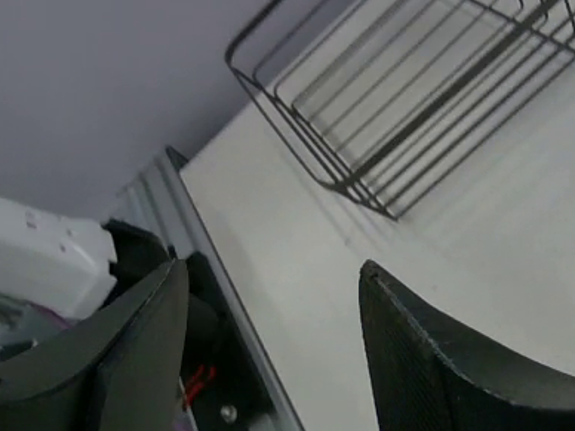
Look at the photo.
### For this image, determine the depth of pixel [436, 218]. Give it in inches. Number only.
18.7

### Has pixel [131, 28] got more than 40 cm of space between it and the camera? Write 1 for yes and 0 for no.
1

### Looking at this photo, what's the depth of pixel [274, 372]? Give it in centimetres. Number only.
49.4

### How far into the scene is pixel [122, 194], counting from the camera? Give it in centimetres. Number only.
75.7

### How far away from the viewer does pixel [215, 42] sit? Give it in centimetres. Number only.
68.0

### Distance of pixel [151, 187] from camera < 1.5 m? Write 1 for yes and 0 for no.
1

